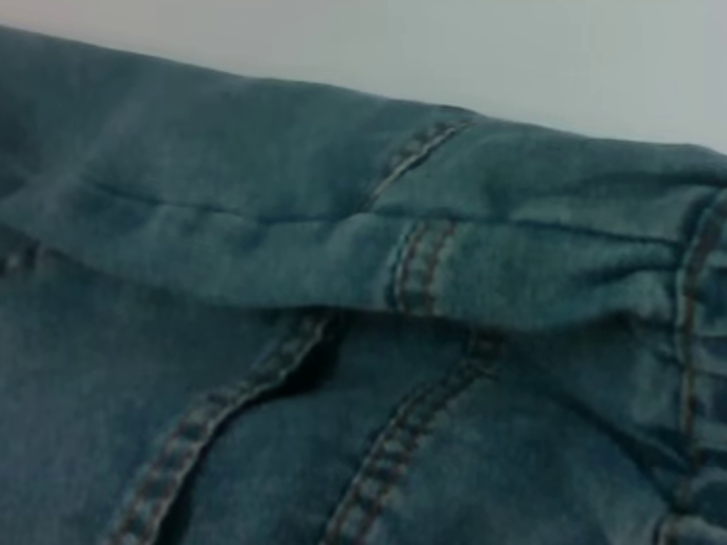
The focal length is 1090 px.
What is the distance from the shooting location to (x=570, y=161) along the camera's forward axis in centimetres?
23.8

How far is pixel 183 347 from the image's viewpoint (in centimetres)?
28.0

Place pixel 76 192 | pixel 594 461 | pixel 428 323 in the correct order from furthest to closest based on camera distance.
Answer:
pixel 76 192
pixel 428 323
pixel 594 461

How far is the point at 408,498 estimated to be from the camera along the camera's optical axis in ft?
0.719

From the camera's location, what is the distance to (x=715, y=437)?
0.652ft

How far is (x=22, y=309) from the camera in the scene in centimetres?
30.8

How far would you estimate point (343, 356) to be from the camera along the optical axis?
26.7 centimetres

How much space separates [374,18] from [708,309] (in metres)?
0.175

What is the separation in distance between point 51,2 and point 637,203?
0.844 feet

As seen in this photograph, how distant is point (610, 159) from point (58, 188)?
0.168m

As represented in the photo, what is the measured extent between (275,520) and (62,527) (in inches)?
1.98

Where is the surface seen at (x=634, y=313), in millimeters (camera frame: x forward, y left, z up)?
(213, -53, -8)

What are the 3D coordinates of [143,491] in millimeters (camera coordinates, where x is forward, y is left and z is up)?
(244, 47, -47)

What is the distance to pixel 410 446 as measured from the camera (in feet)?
0.753

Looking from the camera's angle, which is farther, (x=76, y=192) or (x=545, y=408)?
(x=76, y=192)

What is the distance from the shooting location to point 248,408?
0.838ft

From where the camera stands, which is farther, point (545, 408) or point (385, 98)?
point (385, 98)

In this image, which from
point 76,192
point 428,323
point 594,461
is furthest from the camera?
point 76,192

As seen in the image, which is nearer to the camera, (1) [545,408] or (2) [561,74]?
(1) [545,408]

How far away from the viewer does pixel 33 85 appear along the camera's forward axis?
0.364m

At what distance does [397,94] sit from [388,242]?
83 millimetres

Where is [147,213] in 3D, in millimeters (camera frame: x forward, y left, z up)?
(307, 59, 16)
